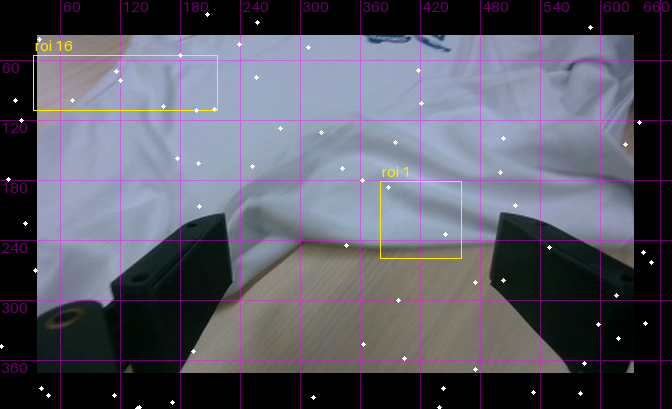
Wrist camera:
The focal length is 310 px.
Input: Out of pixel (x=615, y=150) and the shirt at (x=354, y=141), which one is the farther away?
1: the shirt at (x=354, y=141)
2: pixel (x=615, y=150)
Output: 1
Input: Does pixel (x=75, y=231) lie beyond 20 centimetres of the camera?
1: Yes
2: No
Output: 2
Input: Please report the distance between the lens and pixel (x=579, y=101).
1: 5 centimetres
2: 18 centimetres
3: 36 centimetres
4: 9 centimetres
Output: 2
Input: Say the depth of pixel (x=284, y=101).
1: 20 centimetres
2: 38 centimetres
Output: 1
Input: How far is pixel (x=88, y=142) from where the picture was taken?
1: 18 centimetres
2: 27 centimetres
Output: 1
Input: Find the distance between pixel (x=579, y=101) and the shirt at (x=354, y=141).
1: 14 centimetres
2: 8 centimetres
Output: 1
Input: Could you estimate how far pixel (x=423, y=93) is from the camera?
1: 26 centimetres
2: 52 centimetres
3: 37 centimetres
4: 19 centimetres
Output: 4
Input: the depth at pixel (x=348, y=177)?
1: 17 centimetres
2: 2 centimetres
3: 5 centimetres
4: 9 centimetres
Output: 1
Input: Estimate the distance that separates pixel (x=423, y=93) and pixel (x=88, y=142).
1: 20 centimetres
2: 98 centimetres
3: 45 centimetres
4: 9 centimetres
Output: 1
